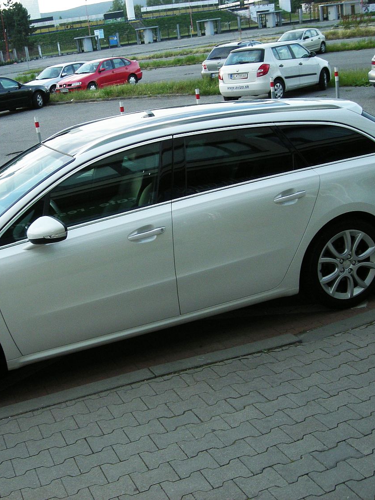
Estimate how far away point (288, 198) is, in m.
4.38
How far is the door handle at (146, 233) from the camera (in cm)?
417.9
